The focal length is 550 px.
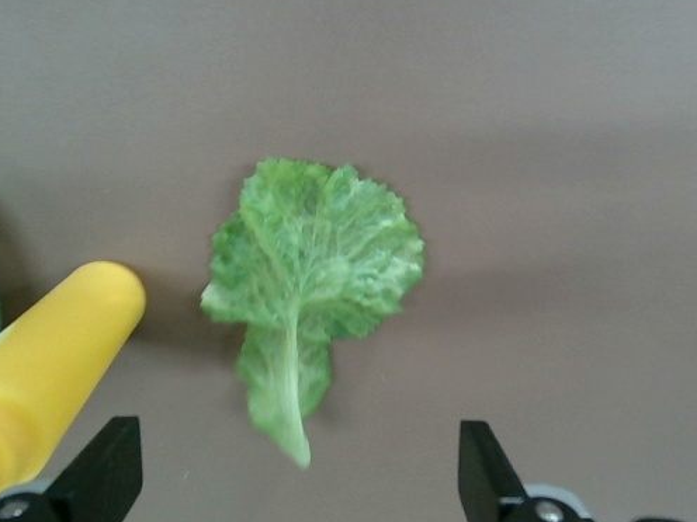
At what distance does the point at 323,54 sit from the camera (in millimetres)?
283

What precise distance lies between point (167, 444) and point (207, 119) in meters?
0.21

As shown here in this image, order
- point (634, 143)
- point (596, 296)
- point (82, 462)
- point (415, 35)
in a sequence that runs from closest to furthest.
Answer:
point (82, 462), point (415, 35), point (634, 143), point (596, 296)

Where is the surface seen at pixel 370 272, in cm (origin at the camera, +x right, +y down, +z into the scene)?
(1.2, 0.6, 30.8)

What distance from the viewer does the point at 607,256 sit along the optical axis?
325mm

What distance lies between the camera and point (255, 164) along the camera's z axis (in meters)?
0.30

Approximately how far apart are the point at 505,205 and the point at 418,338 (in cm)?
9.7

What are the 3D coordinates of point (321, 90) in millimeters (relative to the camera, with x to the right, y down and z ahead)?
(-15, -92, 289)

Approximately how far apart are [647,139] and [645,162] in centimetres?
1.3

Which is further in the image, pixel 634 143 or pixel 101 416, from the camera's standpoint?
pixel 101 416

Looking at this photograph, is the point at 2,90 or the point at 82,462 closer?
the point at 82,462

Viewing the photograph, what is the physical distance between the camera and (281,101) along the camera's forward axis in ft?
0.95

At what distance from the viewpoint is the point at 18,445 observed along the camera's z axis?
18.8cm

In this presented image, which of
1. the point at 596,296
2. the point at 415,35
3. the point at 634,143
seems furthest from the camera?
the point at 596,296

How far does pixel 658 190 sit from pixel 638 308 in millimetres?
74

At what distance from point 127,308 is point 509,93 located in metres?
0.24

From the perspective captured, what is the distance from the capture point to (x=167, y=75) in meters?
0.28

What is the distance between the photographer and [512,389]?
0.35 m

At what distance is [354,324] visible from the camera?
12.96 inches

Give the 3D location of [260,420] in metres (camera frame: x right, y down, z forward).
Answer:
(-0.050, 0.091, 0.316)

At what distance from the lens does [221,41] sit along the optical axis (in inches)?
10.98

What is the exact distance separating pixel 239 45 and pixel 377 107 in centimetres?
8.0
